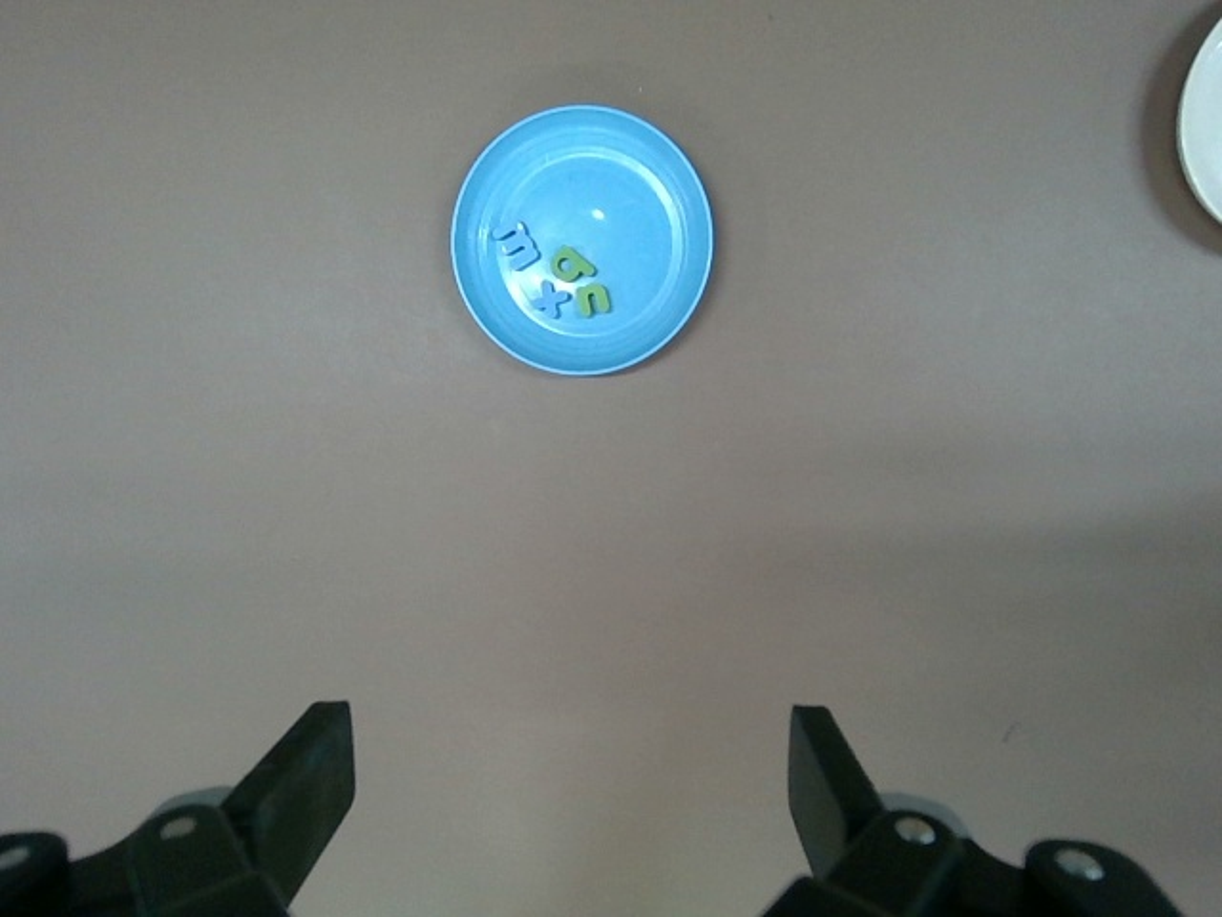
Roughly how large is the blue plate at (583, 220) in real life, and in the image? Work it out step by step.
Physical size ≈ 19.9 cm
Edge pixels: (581, 106), (581, 373)
Size in pixels = 373 - 106 = 267 px
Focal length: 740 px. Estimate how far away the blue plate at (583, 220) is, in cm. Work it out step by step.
Depth = focal length * physical size / size in pixels = 740 * 19.9 / 267 = 55.2 cm
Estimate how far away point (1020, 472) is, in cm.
58.5
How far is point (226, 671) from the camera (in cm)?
64.7
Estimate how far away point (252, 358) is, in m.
0.61
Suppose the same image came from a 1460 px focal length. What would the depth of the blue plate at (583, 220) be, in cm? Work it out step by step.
Depth = focal length * physical size / size in pixels = 1460 * 19.9 / 267 = 108.8 cm
